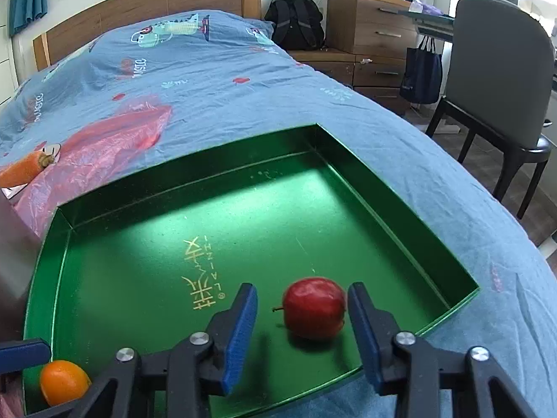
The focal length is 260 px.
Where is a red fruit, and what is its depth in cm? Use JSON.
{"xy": [312, 303], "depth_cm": 12.1}
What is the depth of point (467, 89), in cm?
66.9
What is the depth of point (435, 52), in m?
1.15
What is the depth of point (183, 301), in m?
0.15
